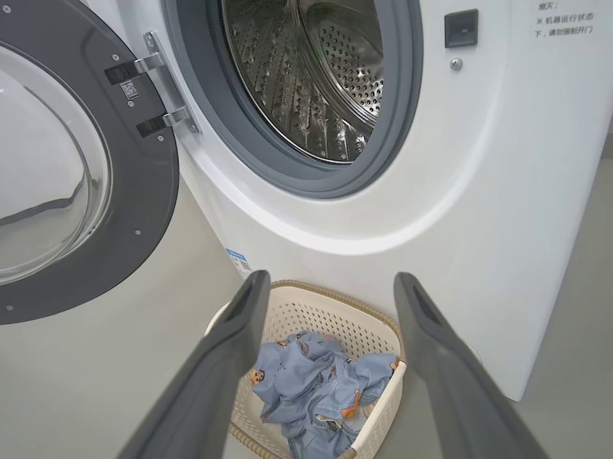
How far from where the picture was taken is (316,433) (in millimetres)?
392

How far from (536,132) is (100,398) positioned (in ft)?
2.516

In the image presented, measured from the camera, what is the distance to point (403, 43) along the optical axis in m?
0.228

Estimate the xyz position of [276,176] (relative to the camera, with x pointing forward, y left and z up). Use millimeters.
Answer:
(432, 40, 72)

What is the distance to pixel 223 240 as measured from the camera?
2.146 feet

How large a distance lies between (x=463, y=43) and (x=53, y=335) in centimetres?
98.6

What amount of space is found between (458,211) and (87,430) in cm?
68.6

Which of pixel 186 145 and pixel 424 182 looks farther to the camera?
pixel 186 145

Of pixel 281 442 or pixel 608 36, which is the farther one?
pixel 281 442

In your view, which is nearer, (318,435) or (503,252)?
(503,252)

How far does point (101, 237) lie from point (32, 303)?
135 millimetres

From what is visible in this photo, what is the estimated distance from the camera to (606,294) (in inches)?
18.71

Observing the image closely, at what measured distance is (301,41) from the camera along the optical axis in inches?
21.67

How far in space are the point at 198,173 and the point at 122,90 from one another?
0.162 metres

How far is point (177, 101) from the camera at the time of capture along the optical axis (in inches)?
17.37

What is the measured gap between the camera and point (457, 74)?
22.0 centimetres

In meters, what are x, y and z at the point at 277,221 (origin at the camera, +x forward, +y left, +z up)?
(0.494, 0.044, 0.012)

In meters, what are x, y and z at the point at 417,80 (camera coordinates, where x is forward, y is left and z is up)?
(0.242, -0.087, 0.117)

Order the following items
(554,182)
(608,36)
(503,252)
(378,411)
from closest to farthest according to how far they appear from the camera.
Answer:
1. (608,36)
2. (554,182)
3. (503,252)
4. (378,411)

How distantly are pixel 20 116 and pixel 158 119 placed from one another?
0.150 meters

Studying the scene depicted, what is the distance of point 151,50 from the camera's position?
405 mm

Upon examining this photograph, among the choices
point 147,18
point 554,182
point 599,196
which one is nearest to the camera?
point 554,182

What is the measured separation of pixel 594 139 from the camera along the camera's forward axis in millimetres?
180
